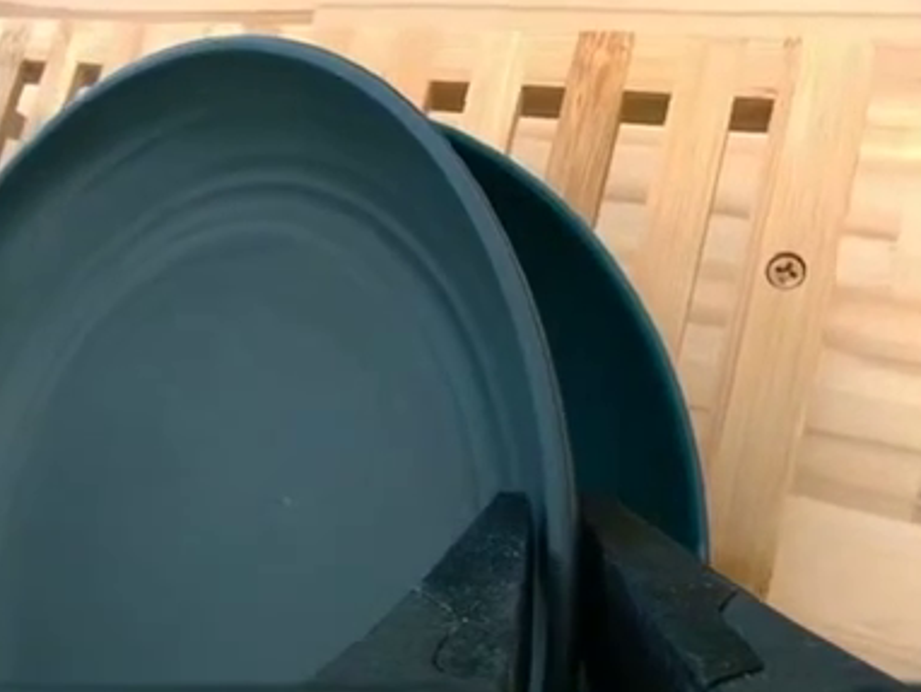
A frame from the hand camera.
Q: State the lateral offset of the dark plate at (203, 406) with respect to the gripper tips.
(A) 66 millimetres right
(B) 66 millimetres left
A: (B) 66 millimetres left
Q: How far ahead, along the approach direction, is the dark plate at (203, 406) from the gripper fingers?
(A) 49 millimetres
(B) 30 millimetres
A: (A) 49 millimetres
